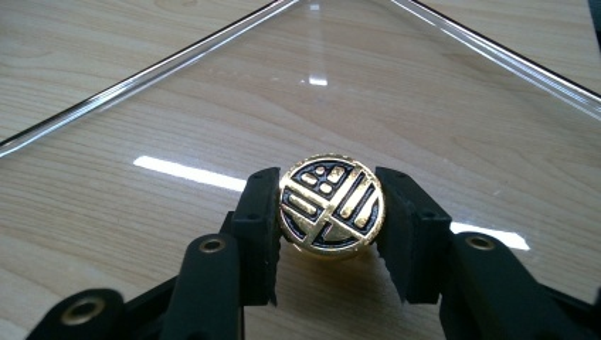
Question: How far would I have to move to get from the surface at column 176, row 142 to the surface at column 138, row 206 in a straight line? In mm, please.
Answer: Roughly 33 mm.

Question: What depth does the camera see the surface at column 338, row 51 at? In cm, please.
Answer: I'd say 17.1 cm.

